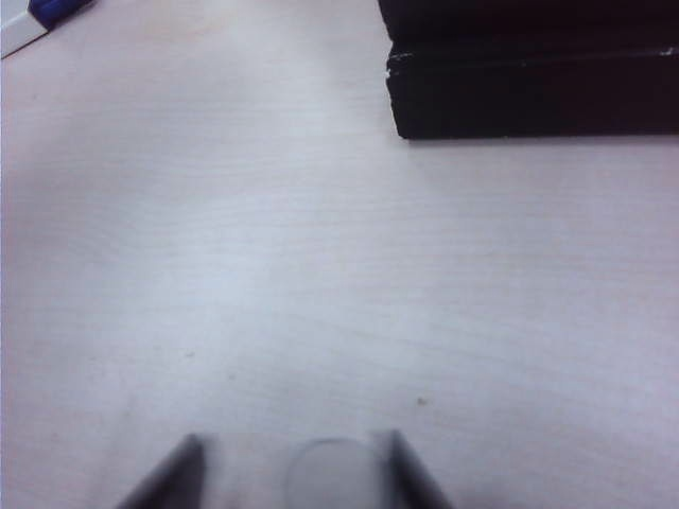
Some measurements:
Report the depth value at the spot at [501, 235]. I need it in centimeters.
13.6 cm
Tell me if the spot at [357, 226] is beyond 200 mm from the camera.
Nope
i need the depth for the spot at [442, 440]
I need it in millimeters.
114 mm
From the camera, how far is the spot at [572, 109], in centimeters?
13.6 cm
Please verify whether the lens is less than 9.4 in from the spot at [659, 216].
Yep
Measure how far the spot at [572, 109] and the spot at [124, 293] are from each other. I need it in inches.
6.1 in
